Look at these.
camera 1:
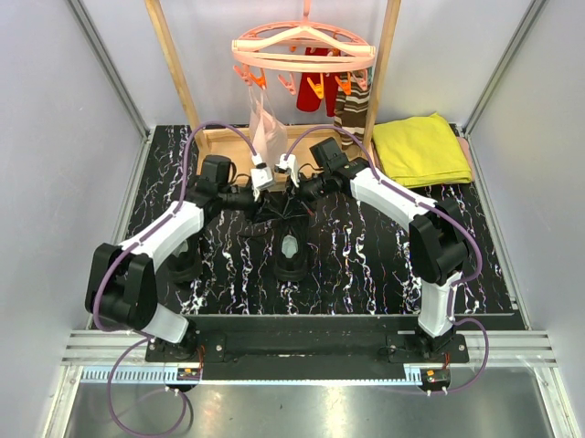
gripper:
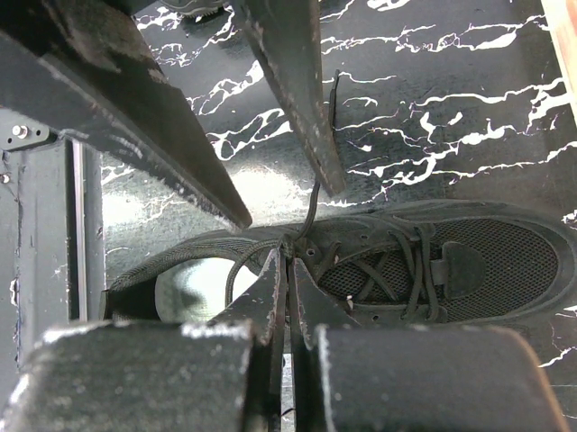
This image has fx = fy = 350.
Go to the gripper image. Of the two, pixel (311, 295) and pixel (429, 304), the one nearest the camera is pixel (311, 295).
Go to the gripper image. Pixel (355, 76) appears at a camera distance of 29 centimetres.
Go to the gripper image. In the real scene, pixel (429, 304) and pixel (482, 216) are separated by 6 centimetres, point to point.
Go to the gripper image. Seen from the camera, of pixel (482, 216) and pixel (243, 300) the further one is pixel (482, 216).
